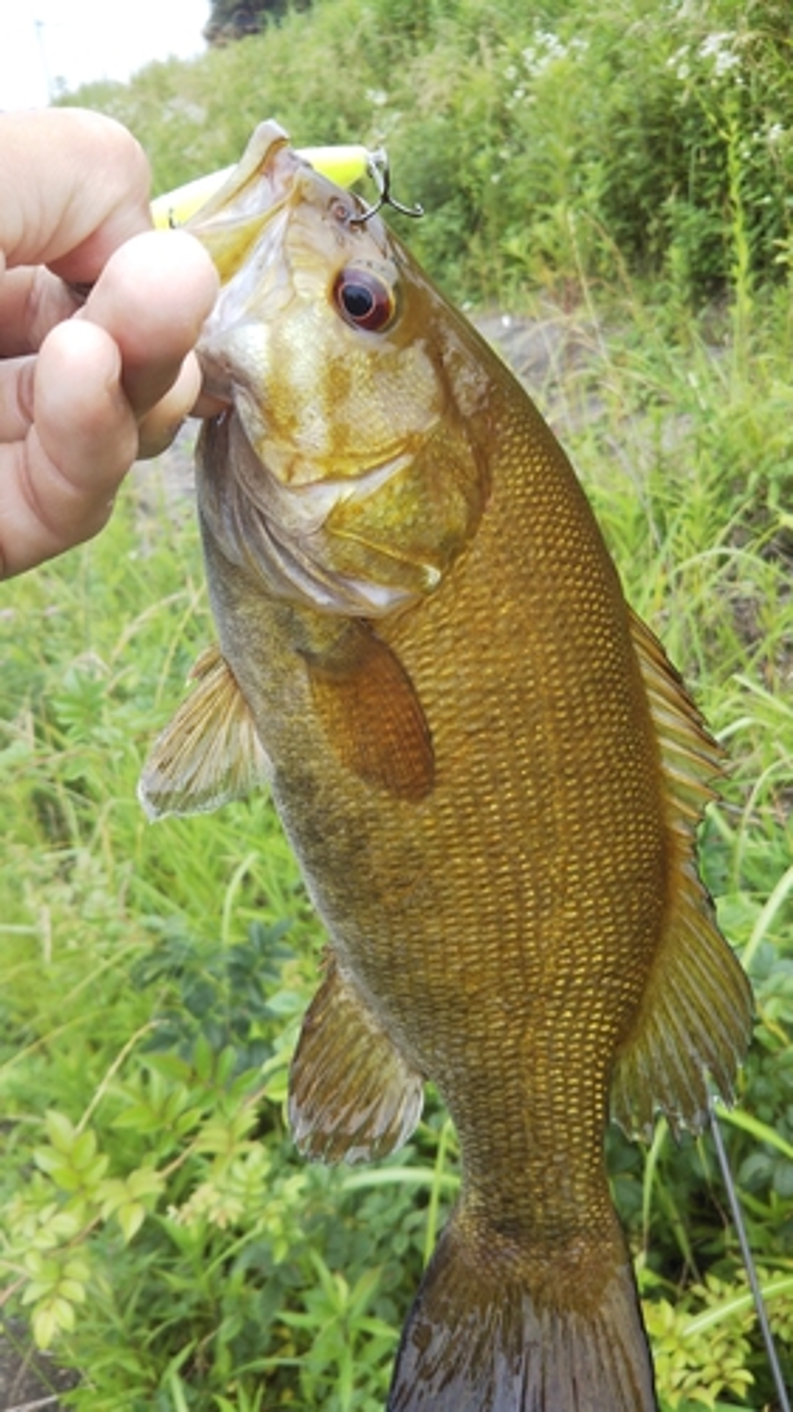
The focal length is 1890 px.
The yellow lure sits 35 cm from the camera.
